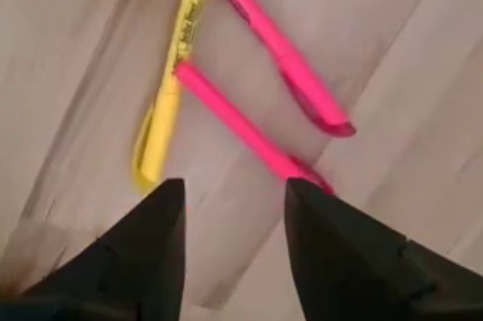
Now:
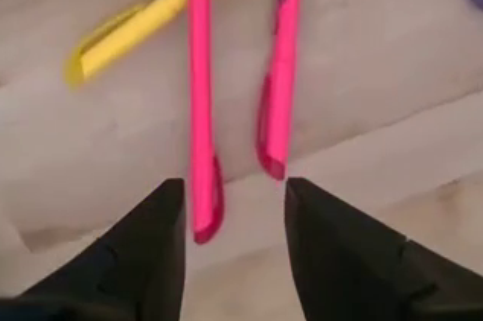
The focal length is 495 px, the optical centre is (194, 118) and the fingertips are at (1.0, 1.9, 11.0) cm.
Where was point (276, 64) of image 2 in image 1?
[281, 61]
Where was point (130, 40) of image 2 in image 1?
[164, 133]
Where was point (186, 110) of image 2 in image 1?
[240, 144]
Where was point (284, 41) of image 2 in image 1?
[273, 42]
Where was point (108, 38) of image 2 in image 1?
[149, 147]
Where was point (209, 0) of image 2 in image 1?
[194, 68]
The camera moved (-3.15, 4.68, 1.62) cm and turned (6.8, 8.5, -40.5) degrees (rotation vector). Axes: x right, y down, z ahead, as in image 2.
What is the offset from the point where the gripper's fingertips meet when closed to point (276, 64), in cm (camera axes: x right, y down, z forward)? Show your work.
In image 1: (281, 61)
Lens distortion: small
With the camera's turn undone = (281, 61) rotated by (-6.8, -8.5, 40.5) degrees = (208, 160)
Parallax in y = 160 - 64 = 96 px
Pixels from centre = 160 - 118 = 42 px
Depth = (focal length * move down - pixels from centre * move ahead) / parallax = (495 * 4.68 - 42 * 1.62) / 96 = (2316.6 - 68.04) / 96 = 2248.56 / 96 = 23.4 cm
Right of the camera = (x - centre x) * depth / focal length = (276 - 194) * 23.4 / 495 = 3.9 cm
Down from the camera = (y - centre y) * depth / focal length = (64 - 118) * 23.4 / 495 = -2.6 cm
Offset = (right, down, depth) - fingertips = (3.9, -2.6, 23.4) - (1.0, 1.9, 11.0) = (2.9, -4.5, 12.4) cm
If I closed now, would that point be between the fingertips? no
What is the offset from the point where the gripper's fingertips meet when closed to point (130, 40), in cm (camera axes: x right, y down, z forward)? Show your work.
In image 1: (164, 133)
Lens distortion: small
With the camera's turn undone = (164, 133) rotated by (-6.8, -8.5, 40.5) degrees = (72, 139)
Parallax in y = 139 - 40 = 99 px
Pixels from centre = 139 - 118 = 21 px
Depth = (focal length * move down - pixels from centre * move ahead) / parallax = (495 * 4.68 - 21 * 1.62) / 99 = (2316.6 - 34.02) / 99 = 2282.58 / 99 = 23.1 cm
Right of the camera = (x - centre x) * depth / focal length = (130 - 194) * 23.1 / 495 = -3.0 cm
Down from the camera = (y - centre y) * depth / focal length = (40 - 118) * 23.1 / 495 = -3.6 cm
Offset = (right, down, depth) - fingertips = (-3.0, -3.6, 23.1) - (1.0, 1.9, 11.0) = (-4.0, -5.5, 12.1) cm
If I closed now, would that point be between the fingertips? no
